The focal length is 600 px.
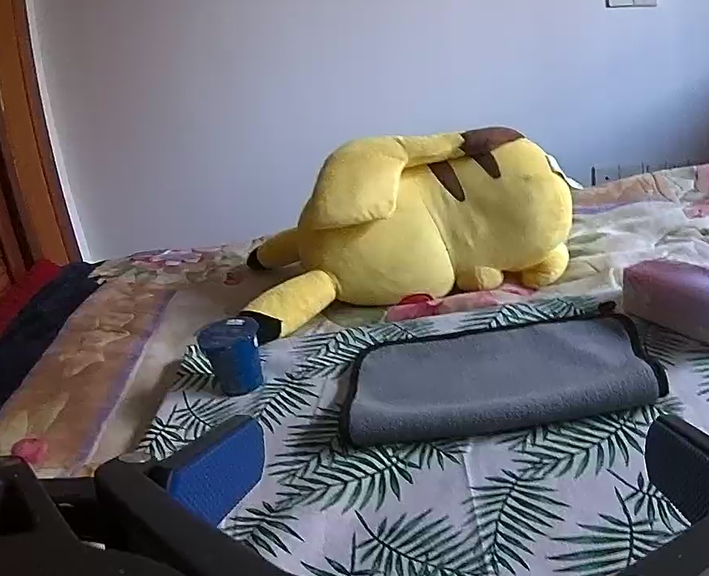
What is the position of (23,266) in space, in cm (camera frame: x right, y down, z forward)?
(-60.1, -3.6, 94.6)

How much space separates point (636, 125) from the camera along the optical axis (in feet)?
5.58

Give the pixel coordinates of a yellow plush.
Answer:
[438, 230]

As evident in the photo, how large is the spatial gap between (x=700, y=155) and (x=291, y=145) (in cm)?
135.9

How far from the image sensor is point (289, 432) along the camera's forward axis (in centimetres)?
56.3

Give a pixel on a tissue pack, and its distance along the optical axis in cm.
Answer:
(697, 301), 54.4 cm

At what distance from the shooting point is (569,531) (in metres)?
0.38

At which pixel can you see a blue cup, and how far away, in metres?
[230, 357], 0.621 metres

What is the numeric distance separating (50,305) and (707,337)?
943 millimetres

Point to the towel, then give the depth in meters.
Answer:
(502, 385), 0.546 meters

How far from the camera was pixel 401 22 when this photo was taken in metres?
1.66

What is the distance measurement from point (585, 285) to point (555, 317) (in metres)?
0.14

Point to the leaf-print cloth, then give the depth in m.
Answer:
(422, 521), 0.422 m

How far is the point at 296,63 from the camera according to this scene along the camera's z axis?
1.73 metres

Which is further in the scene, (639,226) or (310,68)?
(310,68)

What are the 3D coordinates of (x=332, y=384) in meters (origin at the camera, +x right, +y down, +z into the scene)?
(-0.025, 0.103, 0.628)

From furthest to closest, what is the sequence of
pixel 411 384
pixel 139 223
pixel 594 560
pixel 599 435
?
pixel 139 223
pixel 411 384
pixel 599 435
pixel 594 560

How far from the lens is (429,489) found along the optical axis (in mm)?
453

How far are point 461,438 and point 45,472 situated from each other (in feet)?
1.45

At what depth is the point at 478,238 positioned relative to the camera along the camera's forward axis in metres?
0.80

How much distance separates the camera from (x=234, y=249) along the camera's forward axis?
1.16m

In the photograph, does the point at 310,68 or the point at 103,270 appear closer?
the point at 103,270
